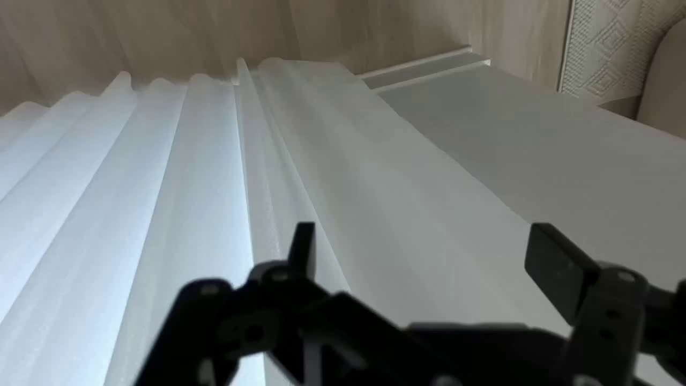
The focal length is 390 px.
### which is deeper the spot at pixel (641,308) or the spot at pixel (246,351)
The spot at pixel (246,351).

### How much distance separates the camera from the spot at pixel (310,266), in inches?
5.2 in.

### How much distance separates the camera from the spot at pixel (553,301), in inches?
5.5 in.

